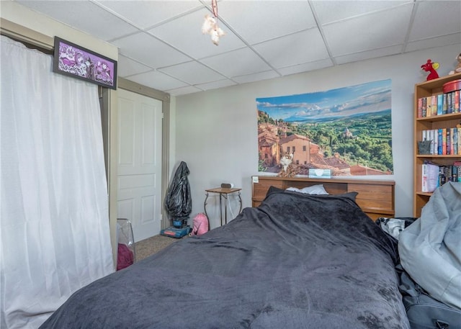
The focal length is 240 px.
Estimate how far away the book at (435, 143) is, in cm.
212.5
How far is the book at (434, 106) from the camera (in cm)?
210.5
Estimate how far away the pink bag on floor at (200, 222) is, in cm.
359.8
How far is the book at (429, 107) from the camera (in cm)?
213.5
